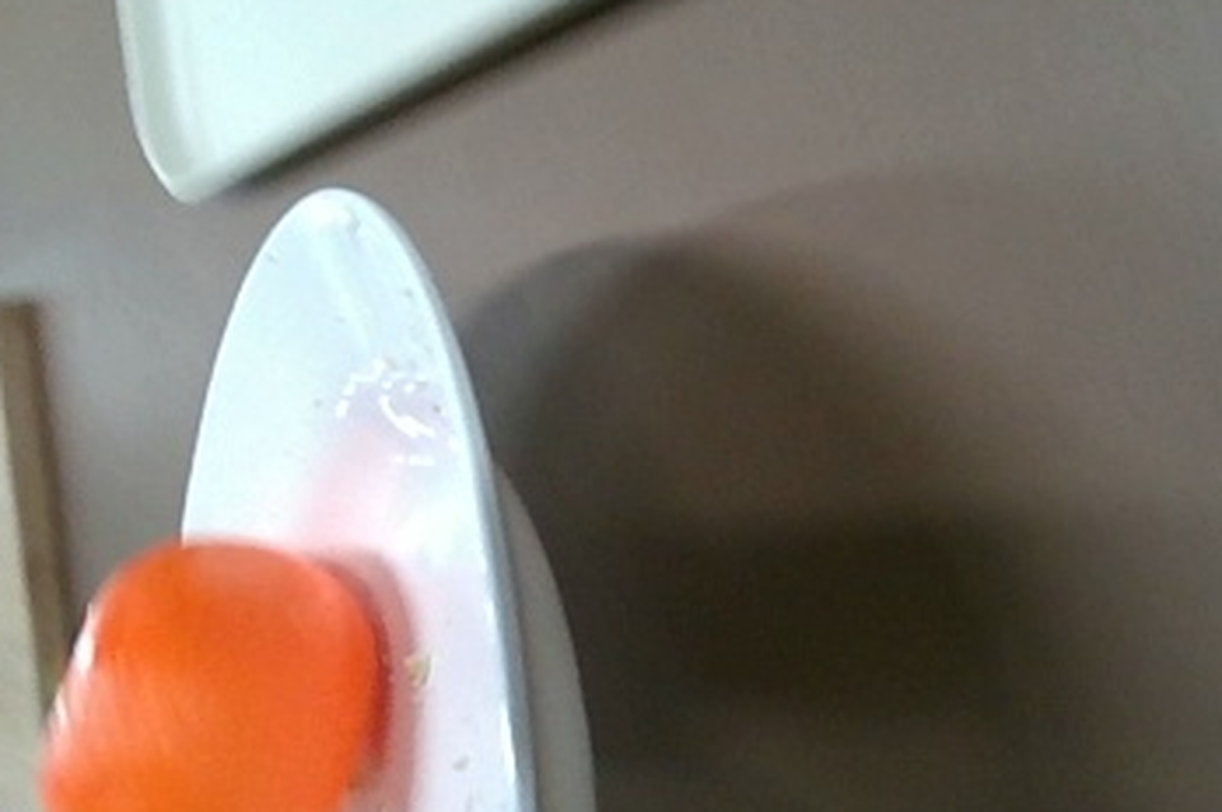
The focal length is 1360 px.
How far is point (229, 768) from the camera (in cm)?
23.1
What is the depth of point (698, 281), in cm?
24.8
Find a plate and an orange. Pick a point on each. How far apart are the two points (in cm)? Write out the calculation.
Plate: pixel (292, 351), depth ≈ 25.8 cm
Orange: pixel (211, 715), depth ≈ 23.1 cm
Gap across the image ≈ 6.4 cm
Depth gap = 25.8 - 23.1 = 2.7 cm
Total distance = sqrt(gap across the image^2 + depth gap^2) = sqrt(6.4^2 + 2.7^2) = 6.9 cm
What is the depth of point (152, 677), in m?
0.231
